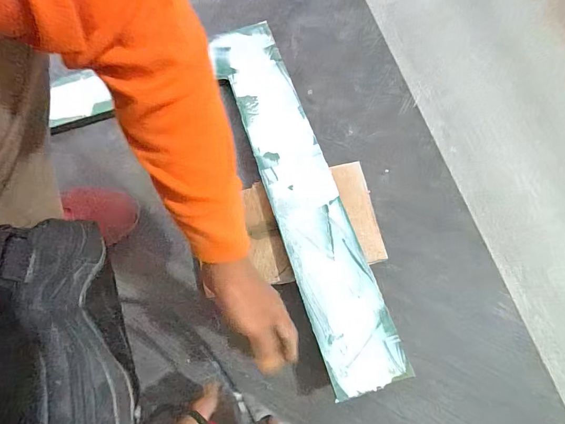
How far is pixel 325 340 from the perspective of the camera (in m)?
0.452

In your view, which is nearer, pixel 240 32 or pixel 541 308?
pixel 541 308

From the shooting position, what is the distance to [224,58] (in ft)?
2.071

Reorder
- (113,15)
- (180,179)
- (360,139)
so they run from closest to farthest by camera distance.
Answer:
(113,15)
(180,179)
(360,139)

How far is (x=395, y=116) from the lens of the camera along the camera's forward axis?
607mm

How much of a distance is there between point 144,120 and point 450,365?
0.491m

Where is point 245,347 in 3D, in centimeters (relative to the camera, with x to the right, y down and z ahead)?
(-5.2, 19.4, 50.8)

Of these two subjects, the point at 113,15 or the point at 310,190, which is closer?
the point at 113,15

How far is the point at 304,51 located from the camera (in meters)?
0.650

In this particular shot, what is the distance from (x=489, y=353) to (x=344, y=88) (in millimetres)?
468

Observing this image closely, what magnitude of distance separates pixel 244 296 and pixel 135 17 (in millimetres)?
239

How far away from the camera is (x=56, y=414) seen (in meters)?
0.212

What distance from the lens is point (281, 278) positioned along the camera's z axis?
0.517 metres

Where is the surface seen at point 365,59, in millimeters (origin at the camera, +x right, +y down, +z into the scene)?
(152, -277, 648)

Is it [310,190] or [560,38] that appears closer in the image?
[310,190]

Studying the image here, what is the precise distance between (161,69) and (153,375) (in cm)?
42.4

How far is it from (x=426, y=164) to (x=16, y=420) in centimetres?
57.3

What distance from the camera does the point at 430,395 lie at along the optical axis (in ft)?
1.583

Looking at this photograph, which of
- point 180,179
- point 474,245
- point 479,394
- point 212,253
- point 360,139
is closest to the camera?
point 180,179

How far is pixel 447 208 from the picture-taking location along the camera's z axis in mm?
554

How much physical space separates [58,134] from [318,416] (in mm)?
605

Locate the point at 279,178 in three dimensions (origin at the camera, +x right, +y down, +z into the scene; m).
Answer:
(-0.004, -0.050, 0.536)

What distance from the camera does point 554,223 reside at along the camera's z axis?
0.556 m
